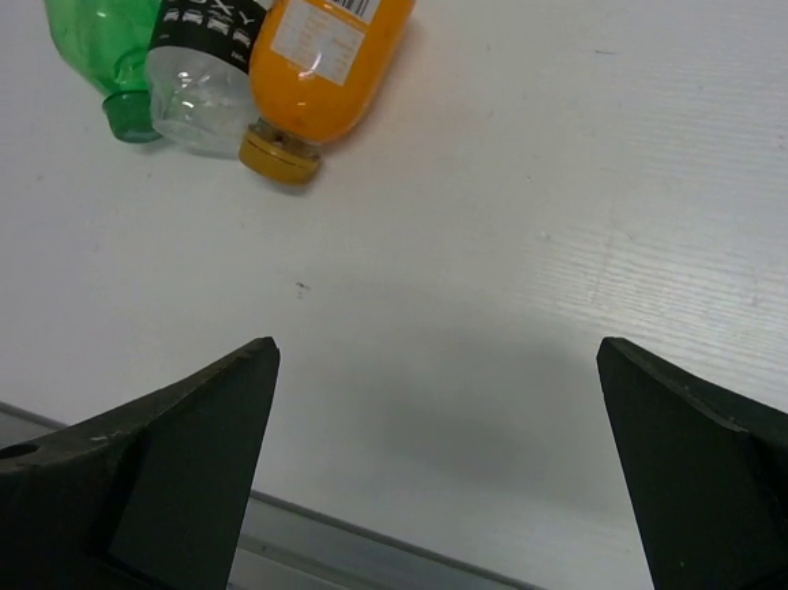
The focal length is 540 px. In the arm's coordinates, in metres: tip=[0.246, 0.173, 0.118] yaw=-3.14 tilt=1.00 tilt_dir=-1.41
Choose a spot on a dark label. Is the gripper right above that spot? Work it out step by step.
Dark label: at (205, 17)
Where the gripper would land: (500, 347)
Gap right in the picture ~ -0.136 m
Gap up in the picture ~ 0.165 m
Picture right, in the arm's axes = (cos(yaw), sin(yaw)) = (cos(-3.14), sin(-3.14)) = (-1.000, -0.002)
Picture up, in the arm's axes = (-sin(yaw), cos(yaw)) = (0.002, -1.000)
Move = gap right * picture right + gap up * picture up = -0.136 * (-1.000, -0.002) + 0.165 * (0.002, -1.000) = (0.136, -0.165) m
New position = tip + move = (0.246, 0.173) + (0.136, -0.165) = (0.382, 0.008) m
Distance to move = sqrt(0.136**2 + (-0.165)**2) = 0.214 m
Lined up (within 0.02 m)? 0.214 >= 0.02, so no
